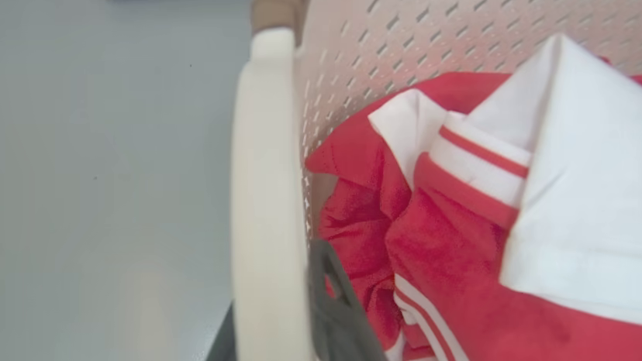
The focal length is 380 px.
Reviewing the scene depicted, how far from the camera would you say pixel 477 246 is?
0.13 m

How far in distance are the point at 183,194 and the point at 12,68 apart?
242mm

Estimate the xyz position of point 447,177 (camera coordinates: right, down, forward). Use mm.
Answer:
(44, -1, 134)

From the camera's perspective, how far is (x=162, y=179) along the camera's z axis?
1.308 feet

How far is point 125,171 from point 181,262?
0.12 meters

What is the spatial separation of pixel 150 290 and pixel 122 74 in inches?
9.42

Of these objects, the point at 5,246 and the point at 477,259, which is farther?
the point at 5,246

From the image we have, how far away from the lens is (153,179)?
1.303ft

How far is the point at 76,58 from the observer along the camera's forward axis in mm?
408

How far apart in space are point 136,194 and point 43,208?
96 millimetres

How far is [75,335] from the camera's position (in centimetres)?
35.8

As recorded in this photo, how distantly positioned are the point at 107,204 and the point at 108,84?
13.4cm

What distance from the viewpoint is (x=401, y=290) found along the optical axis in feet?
0.51

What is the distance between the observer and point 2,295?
1.164 feet

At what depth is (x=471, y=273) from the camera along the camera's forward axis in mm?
135

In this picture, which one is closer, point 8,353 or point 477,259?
point 477,259

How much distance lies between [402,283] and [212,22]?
1.293ft

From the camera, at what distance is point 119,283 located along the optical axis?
37.2 centimetres

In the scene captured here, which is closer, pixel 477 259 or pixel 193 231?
pixel 477 259

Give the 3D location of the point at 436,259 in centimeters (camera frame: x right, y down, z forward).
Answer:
(4.3, 2.9, 14.1)

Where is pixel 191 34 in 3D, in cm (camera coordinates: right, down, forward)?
(-14.8, -16.8, 42.9)
